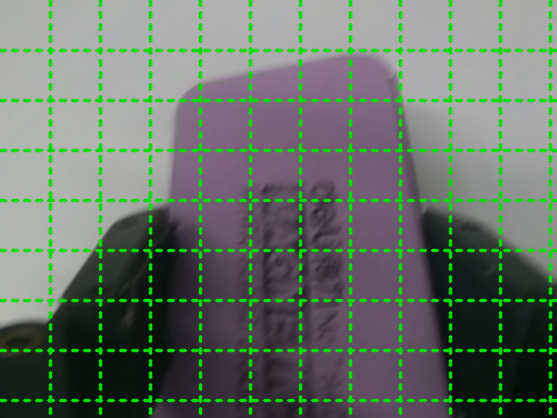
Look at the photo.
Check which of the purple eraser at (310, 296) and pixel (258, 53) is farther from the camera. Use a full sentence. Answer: For the purple eraser at (310, 296) versus pixel (258, 53), the deeper object is pixel (258, 53).
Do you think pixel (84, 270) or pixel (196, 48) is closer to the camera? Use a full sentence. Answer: Checking pixel (84, 270) against pixel (196, 48), the one with less depth is pixel (84, 270).
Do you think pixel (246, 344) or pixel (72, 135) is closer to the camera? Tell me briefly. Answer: Depth-wise, of pixel (246, 344) and pixel (72, 135), the nearer is pixel (246, 344).
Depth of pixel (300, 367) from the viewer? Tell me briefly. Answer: The scene depth at pixel (300, 367) is 7.8 centimeters.
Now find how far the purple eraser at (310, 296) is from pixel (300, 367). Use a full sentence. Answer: Measured in 3D, the distance from pixel (300, 367) to the purple eraser at (310, 296) is 1.1 centimeters.
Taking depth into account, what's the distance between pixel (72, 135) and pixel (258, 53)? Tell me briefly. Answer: The distance of pixel (72, 135) from pixel (258, 53) is about 6.6 centimeters.
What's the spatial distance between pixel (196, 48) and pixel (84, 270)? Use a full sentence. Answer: Measured in 3D, the distance from pixel (196, 48) to pixel (84, 270) is 11.4 centimeters.
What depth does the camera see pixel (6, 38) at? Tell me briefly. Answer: Pixel (6, 38) has a depth from the camera of 19.5 centimeters.
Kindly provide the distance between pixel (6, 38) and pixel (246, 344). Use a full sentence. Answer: A string stretched from pixel (6, 38) to pixel (246, 344) would measure 17.7 centimeters.
